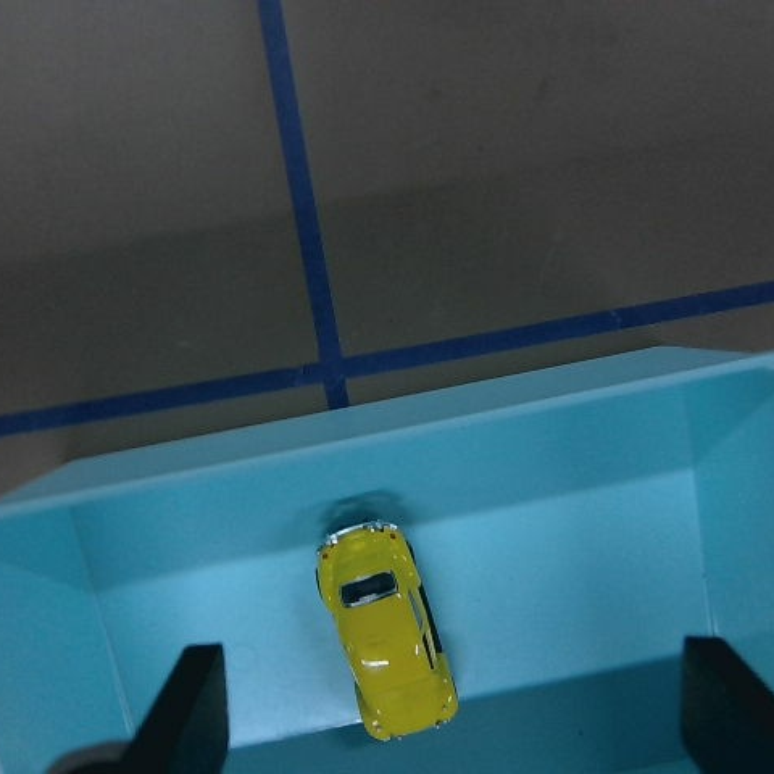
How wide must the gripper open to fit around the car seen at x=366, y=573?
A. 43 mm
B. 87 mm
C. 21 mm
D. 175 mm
A.
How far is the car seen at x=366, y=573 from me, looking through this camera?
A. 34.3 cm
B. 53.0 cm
A.
